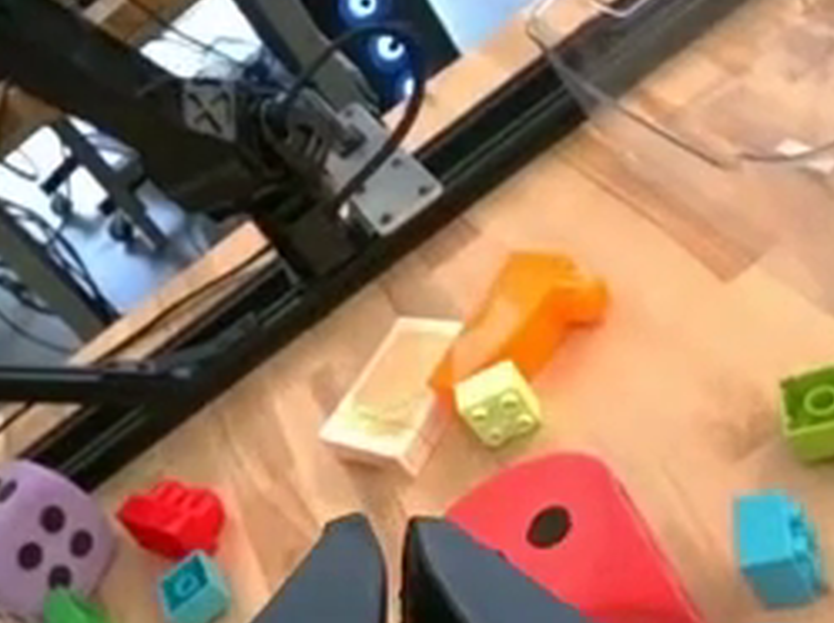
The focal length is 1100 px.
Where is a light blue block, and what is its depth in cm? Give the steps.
Pixel: (775, 537)
Edge pixels: (768, 495), (787, 604)
Size in the image = sqrt((787 - 768)^2 + (604 - 495)^2) = 111 px
True size ≈ 4.1 cm
Distance = focal length * true size / size in the image = 1100 * 4.1 / 111 = 40.6 cm
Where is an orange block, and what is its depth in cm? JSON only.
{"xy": [547, 299], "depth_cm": 56.8}
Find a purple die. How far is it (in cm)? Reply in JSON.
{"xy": [25, 540], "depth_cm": 64.1}
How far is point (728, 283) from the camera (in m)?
0.538
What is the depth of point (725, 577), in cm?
43.5
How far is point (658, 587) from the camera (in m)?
0.375
